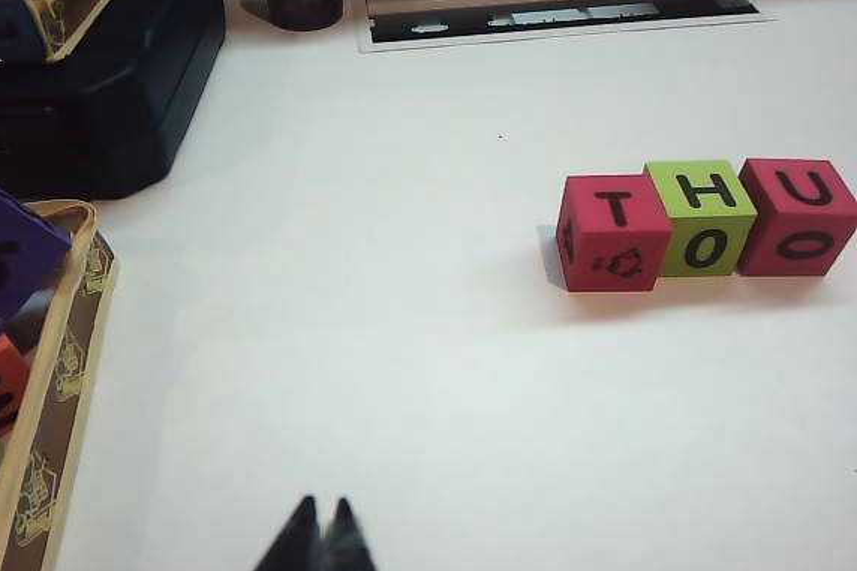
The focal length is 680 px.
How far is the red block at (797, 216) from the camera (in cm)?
40.4
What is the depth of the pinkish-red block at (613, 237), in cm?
40.6
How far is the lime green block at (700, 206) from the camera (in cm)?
41.2
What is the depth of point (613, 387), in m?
0.362
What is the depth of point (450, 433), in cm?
34.7
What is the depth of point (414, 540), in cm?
30.9
